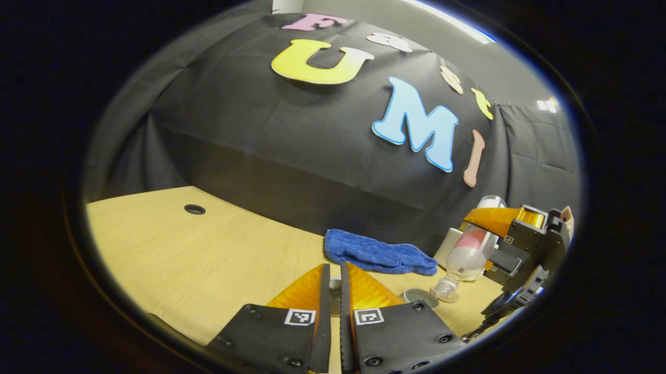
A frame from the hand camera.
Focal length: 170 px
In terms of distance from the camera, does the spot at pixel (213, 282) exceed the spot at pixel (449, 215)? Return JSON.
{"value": false}

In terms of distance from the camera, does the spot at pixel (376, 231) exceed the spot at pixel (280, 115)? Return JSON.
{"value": true}

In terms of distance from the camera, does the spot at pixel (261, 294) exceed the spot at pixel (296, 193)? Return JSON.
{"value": false}

